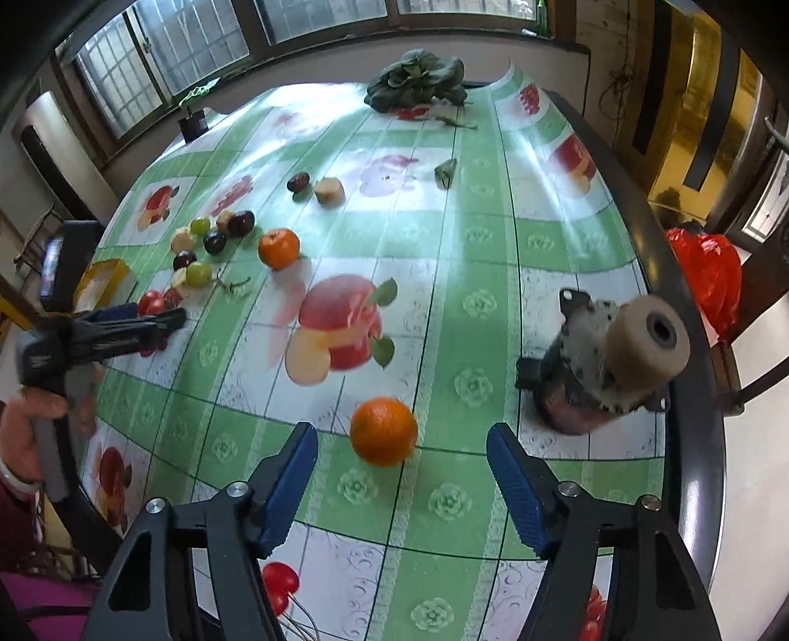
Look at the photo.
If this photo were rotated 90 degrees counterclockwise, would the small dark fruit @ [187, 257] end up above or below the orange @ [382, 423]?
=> below
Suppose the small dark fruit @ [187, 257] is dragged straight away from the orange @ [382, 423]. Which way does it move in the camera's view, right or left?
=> left
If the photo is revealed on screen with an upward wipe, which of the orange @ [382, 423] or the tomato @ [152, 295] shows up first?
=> the orange
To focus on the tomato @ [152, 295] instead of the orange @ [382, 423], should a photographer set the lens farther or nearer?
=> farther
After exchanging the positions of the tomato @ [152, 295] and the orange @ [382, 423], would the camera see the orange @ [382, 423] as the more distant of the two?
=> yes
